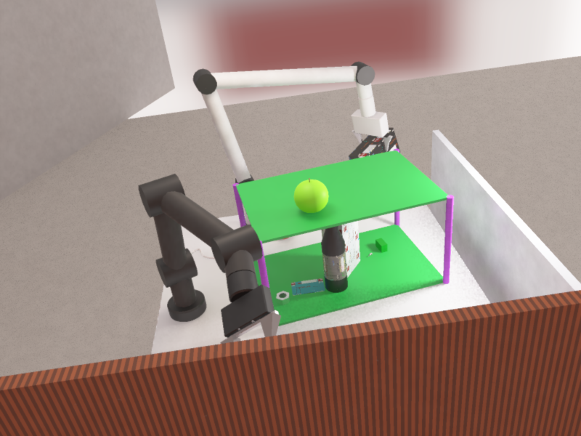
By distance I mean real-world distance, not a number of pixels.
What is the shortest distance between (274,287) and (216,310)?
6.52 inches

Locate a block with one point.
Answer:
[381,245]

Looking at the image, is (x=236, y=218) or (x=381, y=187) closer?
(x=381, y=187)

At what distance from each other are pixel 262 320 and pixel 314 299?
44.7 cm

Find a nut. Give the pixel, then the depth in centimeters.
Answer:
(282,298), 135.7 centimeters

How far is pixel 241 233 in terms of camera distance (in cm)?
104.8

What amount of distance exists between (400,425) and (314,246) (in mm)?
955

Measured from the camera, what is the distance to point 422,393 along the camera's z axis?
1.994 ft

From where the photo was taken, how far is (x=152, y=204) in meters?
1.11

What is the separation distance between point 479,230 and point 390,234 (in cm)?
25.9

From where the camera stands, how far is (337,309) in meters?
1.33

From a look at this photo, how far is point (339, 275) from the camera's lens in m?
1.35

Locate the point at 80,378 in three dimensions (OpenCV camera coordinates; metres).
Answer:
(-0.216, 0.166, 0.548)

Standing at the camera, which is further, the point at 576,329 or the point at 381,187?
the point at 381,187

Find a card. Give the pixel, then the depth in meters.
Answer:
[308, 286], 1.412 meters

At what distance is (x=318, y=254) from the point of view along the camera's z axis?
153.4 cm

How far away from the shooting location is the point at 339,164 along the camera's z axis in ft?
4.80

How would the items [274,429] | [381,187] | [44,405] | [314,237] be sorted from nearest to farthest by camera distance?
1. [44,405]
2. [274,429]
3. [381,187]
4. [314,237]

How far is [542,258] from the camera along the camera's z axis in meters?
1.11

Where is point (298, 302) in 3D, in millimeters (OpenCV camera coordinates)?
(21, 217, 1361)

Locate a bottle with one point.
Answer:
[334, 260]
